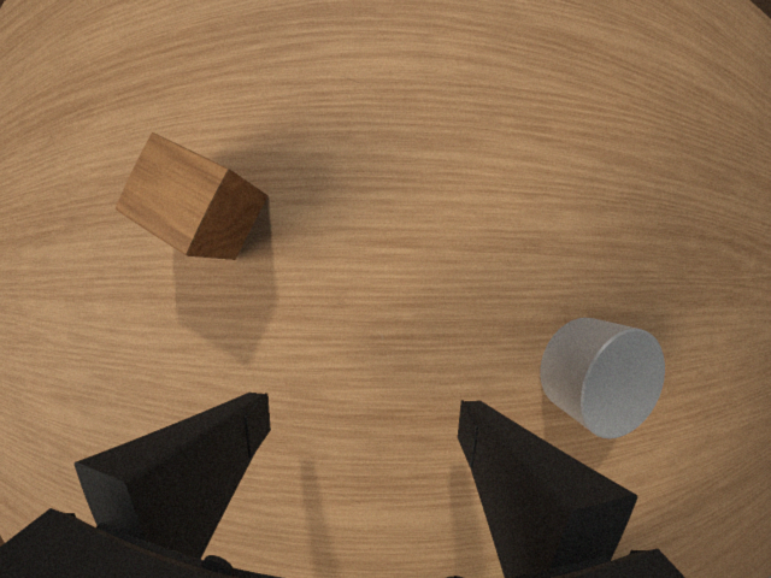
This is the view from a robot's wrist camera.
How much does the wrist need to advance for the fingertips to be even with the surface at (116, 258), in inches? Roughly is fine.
2 inches in the pointing direction.
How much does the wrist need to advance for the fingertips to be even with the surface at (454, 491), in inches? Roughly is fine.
2 inches in the pointing direction.
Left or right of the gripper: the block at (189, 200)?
Pretty sure it's left.
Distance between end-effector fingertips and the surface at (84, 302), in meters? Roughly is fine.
Around 0.19 meters, I'd say.
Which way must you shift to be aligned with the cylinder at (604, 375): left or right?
Easy: right.
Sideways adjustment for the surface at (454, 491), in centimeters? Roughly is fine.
Just about 5 centimeters to the right.
